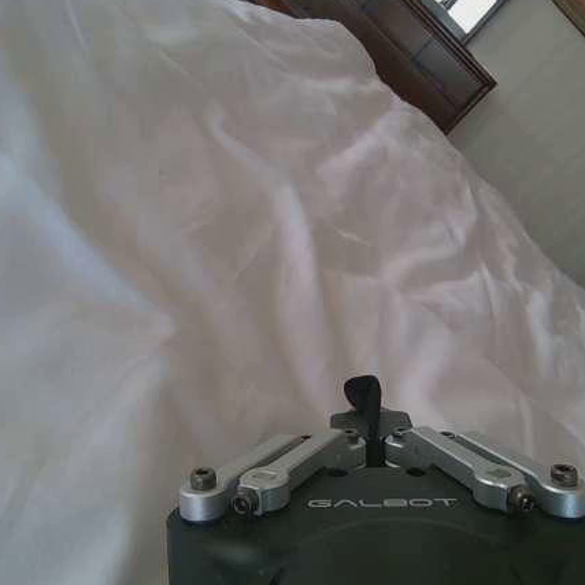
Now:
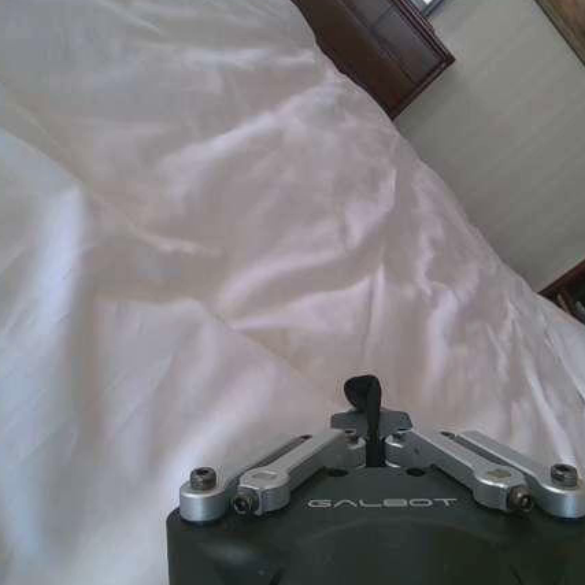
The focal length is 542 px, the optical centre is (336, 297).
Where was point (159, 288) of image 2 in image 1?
[352, 265]
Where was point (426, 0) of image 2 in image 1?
[466, 30]
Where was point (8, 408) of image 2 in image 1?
[304, 337]
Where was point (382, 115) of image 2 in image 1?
[443, 137]
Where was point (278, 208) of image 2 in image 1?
[401, 211]
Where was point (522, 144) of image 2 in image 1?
[566, 162]
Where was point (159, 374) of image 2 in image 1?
[376, 327]
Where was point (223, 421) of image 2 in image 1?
[428, 364]
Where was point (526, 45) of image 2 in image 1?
[566, 66]
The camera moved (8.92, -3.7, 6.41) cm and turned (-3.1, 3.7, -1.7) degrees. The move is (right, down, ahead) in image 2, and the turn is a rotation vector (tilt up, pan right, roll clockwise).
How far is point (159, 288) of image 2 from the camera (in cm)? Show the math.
In image 1: (352, 265)
Lens distortion: small
Corrected for the turn = (352, 265) rotated by (3.1, -3.7, 1.7) degrees = (318, 235)
Disparity in x = 318 - 159 = 159 px
Pixels from centre = 318 - 336 = -18 px
Depth = (focal length * move right - pixels from centre * move ahead) / disparity = (542 * 8.92 - (-18) * 6.41) / 159 = (4834.64 - (-115.38)) / 159 = 4950.02 / 159 = 31.1 cm
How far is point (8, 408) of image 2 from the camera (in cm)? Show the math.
In image 1: (304, 337)
Lens distortion: small
Corrected for the turn = (304, 337) rotated by (3.1, -3.7, 1.7) degrees = (268, 306)
Disparity in x = 268 - 8 = 260 px
Pixels from centre = 268 - 336 = -68 px
Depth = (focal length * move right - pixels from centre * move ahead) / disparity = (542 * 8.92 - (-68) * 6.41) / 260 = (4834.64 - (-435.88)) / 260 = 5270.52 / 260 = 20.3 cm
